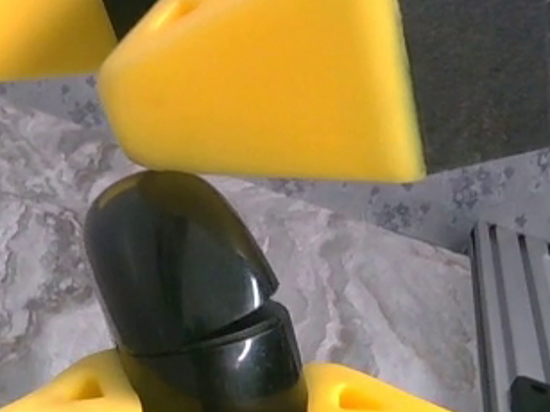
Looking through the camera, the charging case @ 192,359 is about 3 inches away.
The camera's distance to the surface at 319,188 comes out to 29 inches.
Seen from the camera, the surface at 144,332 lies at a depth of 3 inches.
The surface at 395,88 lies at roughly 3 inches from the camera.
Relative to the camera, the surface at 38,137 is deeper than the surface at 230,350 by 22 inches.
